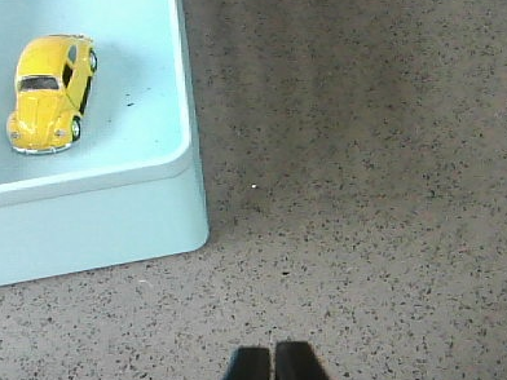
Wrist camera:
1. What's the range from the camera to the yellow beetle, in cm? No need to be exact. Reply in plain English.
From the viewpoint of this photo, the yellow beetle is 45 cm away.
2. How long is the yellow beetle in actual size, in cm? No need to be exact. Reply in plain English.
Measured end to end, the yellow beetle is approximately 9 cm.
